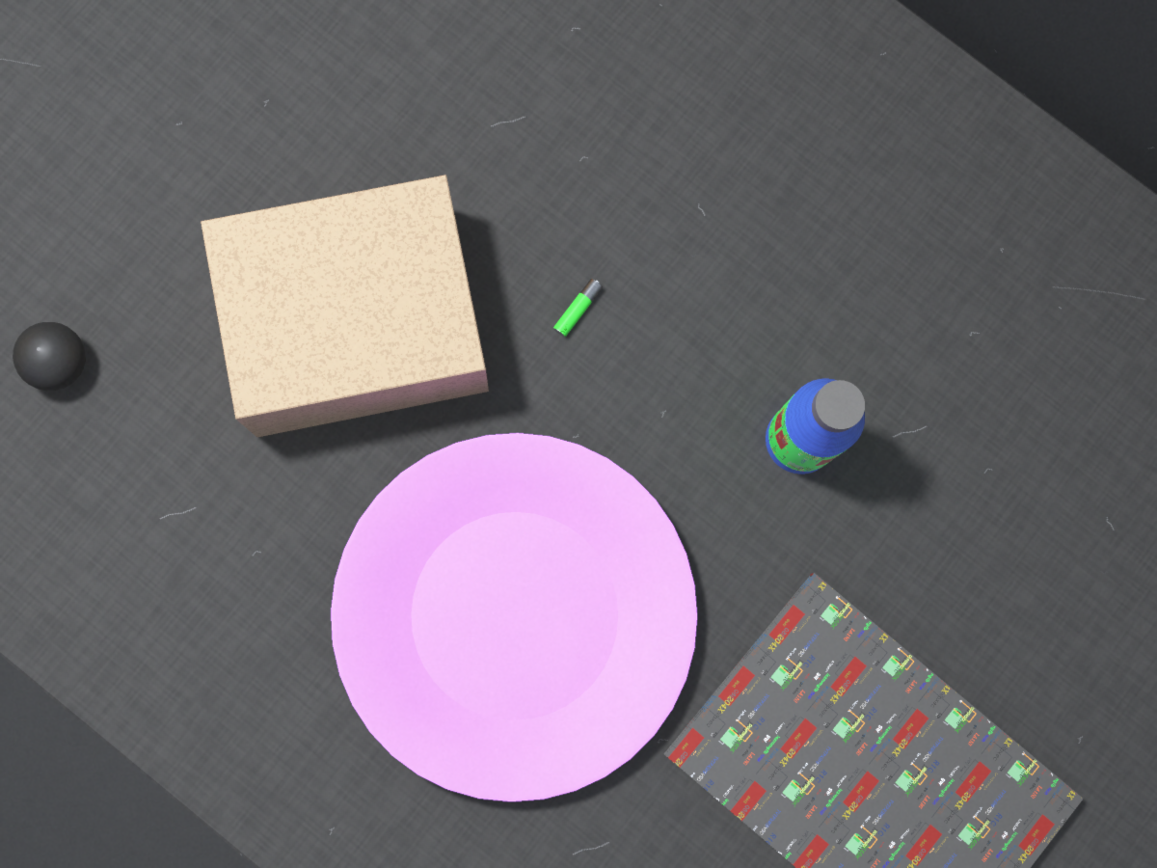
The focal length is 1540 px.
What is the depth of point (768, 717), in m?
1.025
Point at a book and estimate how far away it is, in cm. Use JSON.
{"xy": [865, 752], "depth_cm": 102.3}
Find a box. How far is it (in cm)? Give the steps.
Pixel: (344, 307)
Opposite edges: (220, 330), (468, 283)
Span in pixels = sqrt((468 - 220)^2 + (330 - 283)^2) = 252 px
Actual span ≈ 16.1 cm
Distance from the camera = focal length * actual span / span in pixels = 1540 * 16.1 / 252 = 98.4 cm
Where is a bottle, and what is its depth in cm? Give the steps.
Pixel: (816, 425)
Opposite edges: (790, 399), (843, 451)
Span in pixels = sqrt((843 - 790)^2 + (451 - 399)^2) = 74 px
Actual span ≈ 4.6 cm
Distance from the camera = focal length * actual span / span in pixels = 1540 * 4.6 / 74 = 95.7 cm
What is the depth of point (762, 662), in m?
1.031
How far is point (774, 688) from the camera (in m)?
1.028
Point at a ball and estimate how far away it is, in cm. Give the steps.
Pixel: (49, 356)
Opposite edges: (13, 356), (85, 356)
Span in pixels = 85 - 13 = 72 px
Actual span ≈ 4.6 cm
Distance from the camera = focal length * actual span / span in pixels = 1540 * 4.6 / 72 = 98.4 cm
